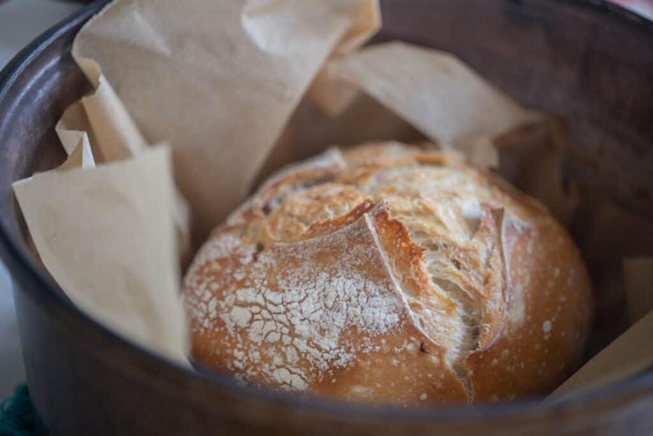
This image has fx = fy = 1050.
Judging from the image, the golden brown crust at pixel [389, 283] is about 0.190 meters long.
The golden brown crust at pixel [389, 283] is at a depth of 0.478 meters.
